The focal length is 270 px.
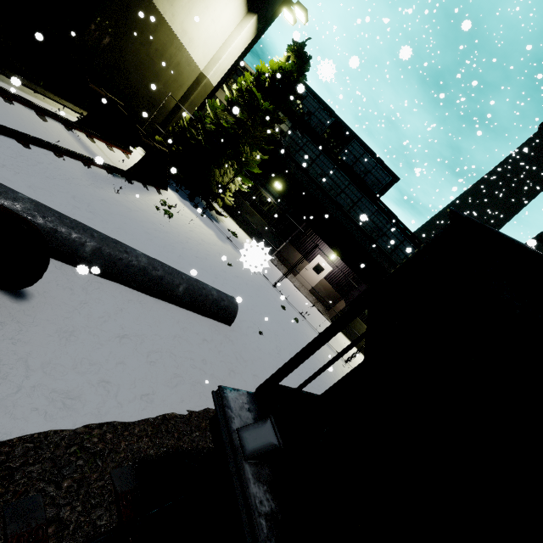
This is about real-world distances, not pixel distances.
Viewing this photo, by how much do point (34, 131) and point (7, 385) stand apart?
718 cm

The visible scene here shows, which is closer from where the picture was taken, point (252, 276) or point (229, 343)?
point (229, 343)

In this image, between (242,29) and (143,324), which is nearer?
(143,324)

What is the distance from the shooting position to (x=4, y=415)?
2686 millimetres

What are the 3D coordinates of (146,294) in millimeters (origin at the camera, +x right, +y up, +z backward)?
(-2652, -494, -5754)

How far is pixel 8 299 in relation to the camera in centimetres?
354

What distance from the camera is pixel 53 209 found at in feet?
15.4

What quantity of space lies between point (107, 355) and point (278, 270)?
14.6 metres

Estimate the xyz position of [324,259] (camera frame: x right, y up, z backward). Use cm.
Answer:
(397, 92, -2031)

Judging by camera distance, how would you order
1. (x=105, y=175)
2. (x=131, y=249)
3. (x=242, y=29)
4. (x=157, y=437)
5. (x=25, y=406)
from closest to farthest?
(x=25, y=406), (x=157, y=437), (x=131, y=249), (x=105, y=175), (x=242, y=29)

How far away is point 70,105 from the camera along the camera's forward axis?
10.7m

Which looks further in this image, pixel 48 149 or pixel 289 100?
pixel 289 100

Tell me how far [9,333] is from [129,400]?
1.64 m

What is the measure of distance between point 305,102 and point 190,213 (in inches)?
550

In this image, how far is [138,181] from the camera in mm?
9953

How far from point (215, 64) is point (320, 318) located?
15407mm

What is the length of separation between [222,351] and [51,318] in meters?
3.43

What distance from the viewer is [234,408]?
2.76 meters

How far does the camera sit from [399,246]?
17.6 meters

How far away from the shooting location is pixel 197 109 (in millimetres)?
13805

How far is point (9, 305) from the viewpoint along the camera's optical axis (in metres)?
3.49

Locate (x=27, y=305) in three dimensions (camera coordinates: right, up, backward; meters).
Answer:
(-3.30, -0.45, -3.67)

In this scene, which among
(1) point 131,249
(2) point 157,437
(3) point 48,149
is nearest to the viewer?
(2) point 157,437
